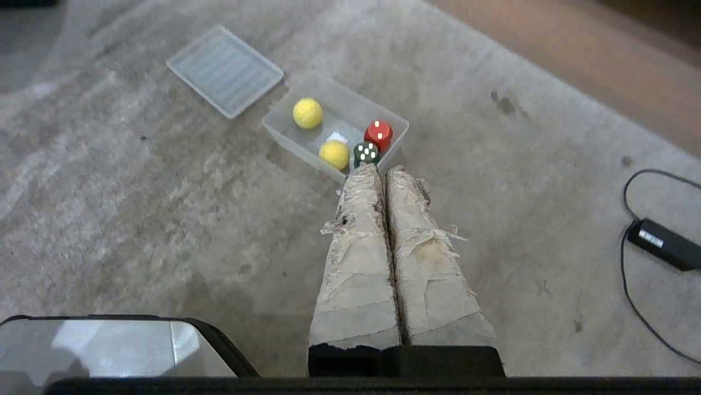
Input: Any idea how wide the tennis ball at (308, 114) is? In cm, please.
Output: Around 6.7 centimetres across.
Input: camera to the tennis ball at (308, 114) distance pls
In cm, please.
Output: Approximately 78.0 centimetres.
